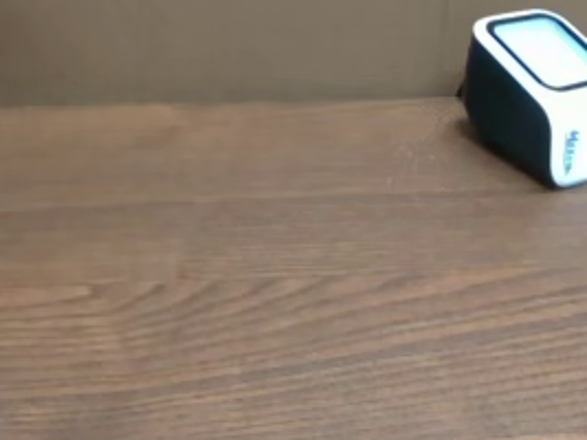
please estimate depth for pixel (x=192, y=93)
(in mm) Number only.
627
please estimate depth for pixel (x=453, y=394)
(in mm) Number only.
333
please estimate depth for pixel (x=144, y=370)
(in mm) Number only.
347
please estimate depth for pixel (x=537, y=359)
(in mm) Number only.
351
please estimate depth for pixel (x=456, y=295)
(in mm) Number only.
395
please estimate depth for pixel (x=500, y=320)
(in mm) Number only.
377
